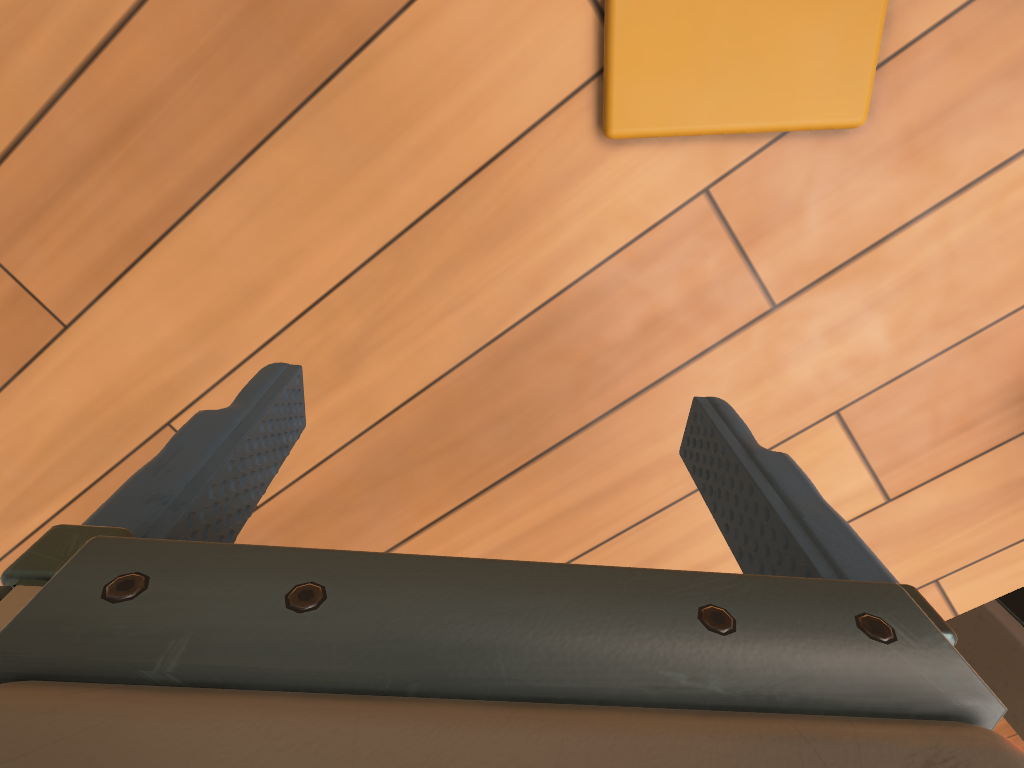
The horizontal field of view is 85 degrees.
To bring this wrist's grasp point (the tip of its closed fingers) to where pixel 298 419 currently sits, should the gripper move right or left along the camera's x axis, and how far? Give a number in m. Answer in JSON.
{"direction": "left", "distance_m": 0.055}

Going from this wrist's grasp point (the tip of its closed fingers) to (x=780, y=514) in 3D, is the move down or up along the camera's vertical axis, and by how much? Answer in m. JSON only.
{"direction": "down", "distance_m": 0.019}

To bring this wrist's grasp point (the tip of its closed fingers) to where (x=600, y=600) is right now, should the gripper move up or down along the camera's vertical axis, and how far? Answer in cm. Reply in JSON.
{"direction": "down", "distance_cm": 2.0}

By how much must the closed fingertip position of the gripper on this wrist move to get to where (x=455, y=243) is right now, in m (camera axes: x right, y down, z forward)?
(-0.028, -0.086, 0.150)

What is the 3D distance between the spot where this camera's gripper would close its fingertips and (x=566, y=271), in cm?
17.3

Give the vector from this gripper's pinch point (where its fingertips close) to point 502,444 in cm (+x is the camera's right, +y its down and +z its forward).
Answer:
(-0.2, 3.1, 19.7)

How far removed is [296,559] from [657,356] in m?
0.289

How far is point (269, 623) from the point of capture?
63mm

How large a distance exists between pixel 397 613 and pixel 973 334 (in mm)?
384

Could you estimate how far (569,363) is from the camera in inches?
13.30

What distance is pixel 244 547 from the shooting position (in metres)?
0.073

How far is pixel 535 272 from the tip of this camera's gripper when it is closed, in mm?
171

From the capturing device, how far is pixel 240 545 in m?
0.074

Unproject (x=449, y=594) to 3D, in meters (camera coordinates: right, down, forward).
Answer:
(-0.008, 0.026, 0.069)

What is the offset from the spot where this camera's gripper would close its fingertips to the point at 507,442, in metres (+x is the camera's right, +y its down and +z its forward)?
(0.001, 0.030, 0.196)

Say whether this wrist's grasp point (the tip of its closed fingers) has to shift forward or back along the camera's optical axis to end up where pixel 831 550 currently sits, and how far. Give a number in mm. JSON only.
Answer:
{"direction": "back", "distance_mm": 60}

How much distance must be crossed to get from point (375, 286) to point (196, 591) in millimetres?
273

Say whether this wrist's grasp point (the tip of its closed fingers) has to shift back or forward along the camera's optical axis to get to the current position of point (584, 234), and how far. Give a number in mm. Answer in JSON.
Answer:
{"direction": "forward", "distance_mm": 146}

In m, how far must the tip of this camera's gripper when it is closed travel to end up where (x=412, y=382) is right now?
0.191

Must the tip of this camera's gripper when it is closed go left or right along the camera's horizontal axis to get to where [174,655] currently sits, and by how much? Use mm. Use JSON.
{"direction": "left", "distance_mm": 31}
